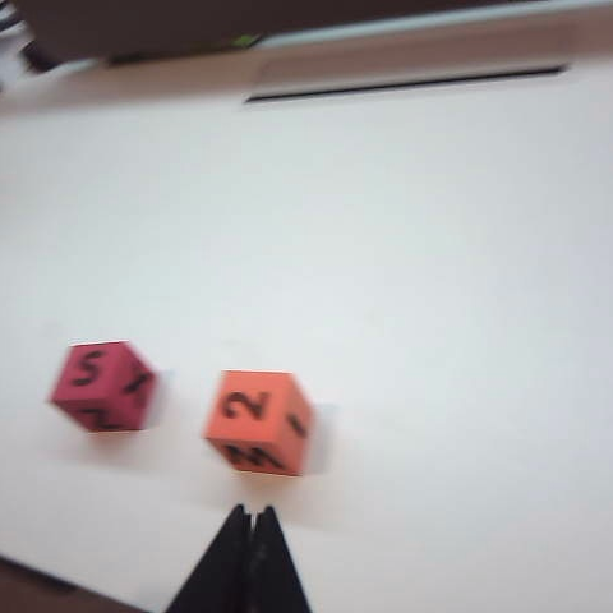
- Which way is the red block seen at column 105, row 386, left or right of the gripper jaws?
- Should be left.
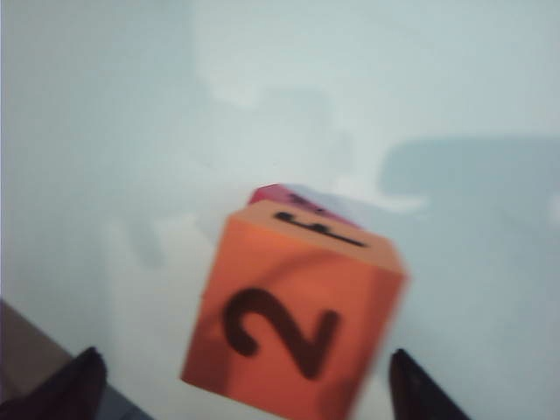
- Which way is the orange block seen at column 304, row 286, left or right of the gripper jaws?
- Should be right.
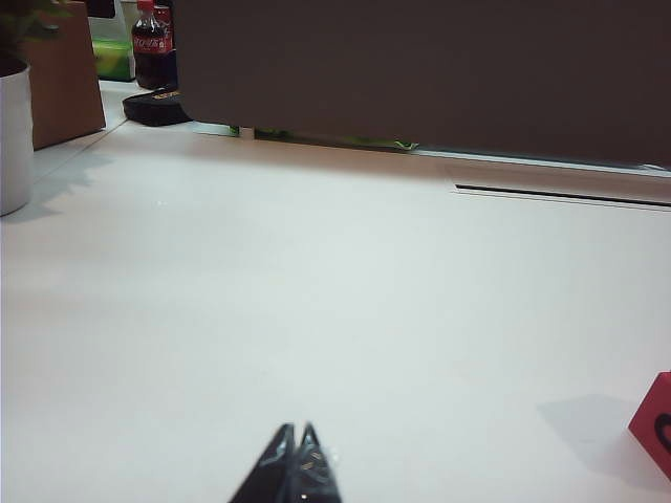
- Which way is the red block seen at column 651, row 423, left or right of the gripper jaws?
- Should be right.
